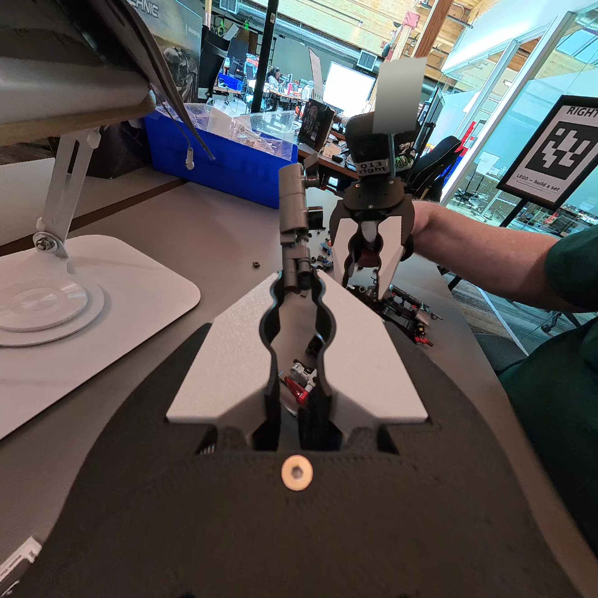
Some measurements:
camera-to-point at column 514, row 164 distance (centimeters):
98.6
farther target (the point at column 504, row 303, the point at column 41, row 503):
point at column 504, row 303
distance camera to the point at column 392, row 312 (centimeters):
30.4
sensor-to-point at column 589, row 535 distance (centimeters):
21.1
